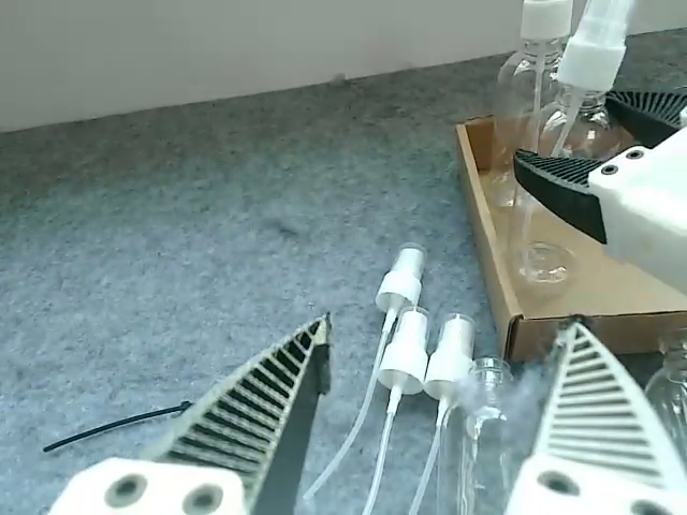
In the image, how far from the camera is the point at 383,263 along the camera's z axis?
29.8 cm

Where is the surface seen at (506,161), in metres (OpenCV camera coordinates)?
(0.102, -0.060, 0.306)

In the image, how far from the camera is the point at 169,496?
0.072 meters

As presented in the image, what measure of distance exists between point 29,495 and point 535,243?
30.0cm

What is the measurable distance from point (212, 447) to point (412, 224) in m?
0.244

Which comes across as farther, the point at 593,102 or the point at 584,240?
the point at 584,240

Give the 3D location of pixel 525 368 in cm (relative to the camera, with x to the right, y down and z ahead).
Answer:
(8.8, 5.4, 23.6)

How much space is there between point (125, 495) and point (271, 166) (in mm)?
324

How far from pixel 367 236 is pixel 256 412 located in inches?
8.82

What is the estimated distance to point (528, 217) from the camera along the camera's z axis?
256mm

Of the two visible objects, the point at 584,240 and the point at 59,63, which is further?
the point at 59,63

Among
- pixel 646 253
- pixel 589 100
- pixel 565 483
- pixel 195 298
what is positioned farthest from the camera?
pixel 195 298

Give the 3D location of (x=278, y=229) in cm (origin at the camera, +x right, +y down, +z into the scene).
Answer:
(-4.5, -1.9, 33.2)

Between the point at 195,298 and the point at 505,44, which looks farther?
the point at 505,44

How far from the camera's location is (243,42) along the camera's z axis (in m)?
0.425

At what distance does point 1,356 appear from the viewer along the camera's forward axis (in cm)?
29.8

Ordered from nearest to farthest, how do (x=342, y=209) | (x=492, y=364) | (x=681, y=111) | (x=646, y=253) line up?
(x=646, y=253) → (x=681, y=111) → (x=492, y=364) → (x=342, y=209)

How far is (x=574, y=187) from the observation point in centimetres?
18.1

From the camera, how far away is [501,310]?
0.230 m

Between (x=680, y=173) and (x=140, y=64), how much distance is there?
431 millimetres

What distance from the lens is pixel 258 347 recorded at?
0.895 ft

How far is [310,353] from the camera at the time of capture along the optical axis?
11.7 cm

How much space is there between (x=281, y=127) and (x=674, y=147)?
31.0 centimetres
